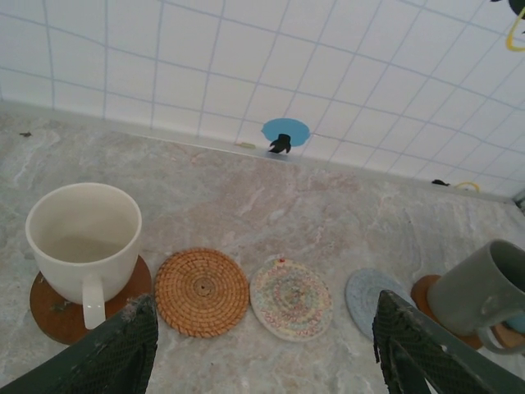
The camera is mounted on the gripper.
The cream cup at pixel <82, 238> right or left of gripper?
left
As pictured, are the gripper fingers to the left or the right of the brown wooden coaster at pixel <49, 316>?
right
Would the fingertips move past the cream cup at pixel <82, 238> with the gripper advancing 27 cm?
Yes
